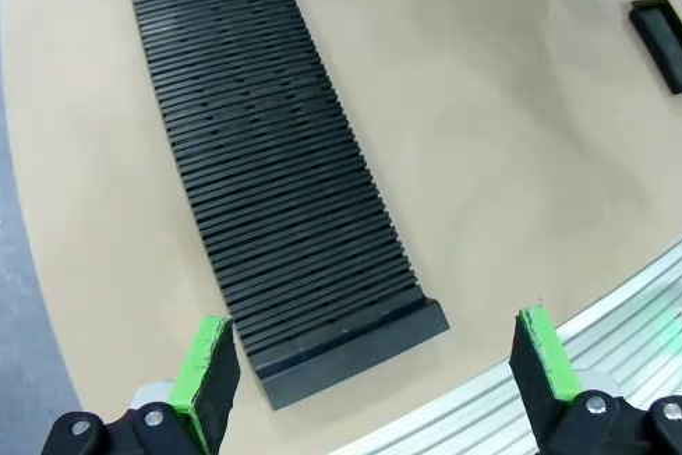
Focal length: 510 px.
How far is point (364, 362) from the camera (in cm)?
41.8
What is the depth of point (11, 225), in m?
1.141
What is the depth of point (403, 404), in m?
0.465
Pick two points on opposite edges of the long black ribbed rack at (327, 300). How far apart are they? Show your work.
Real size ≈ 17.6 cm
Edges: (186, 192), (347, 120)
Size in the image = √((347 - 186)² + (192 - 120)²) = 176 px
